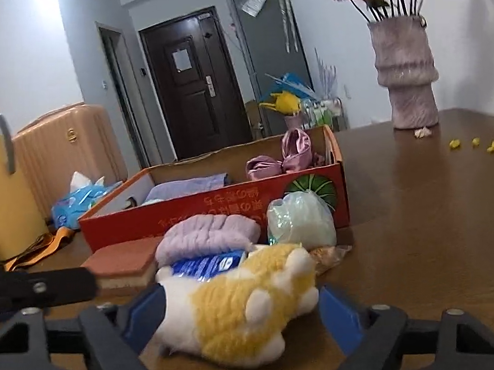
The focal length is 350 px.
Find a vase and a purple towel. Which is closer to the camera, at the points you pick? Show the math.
Vase: pixel (406, 72), depth ≈ 59.8 cm
Purple towel: pixel (208, 233), depth ≈ 34.0 cm
Depths: 34.0 < 59.8
Closer to the camera: purple towel
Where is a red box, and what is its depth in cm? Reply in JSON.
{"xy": [225, 203], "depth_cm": 36.4}
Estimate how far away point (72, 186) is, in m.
0.640
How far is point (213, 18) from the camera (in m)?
4.358
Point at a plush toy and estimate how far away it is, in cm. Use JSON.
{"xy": [238, 315], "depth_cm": 19.4}
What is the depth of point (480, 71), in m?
0.618
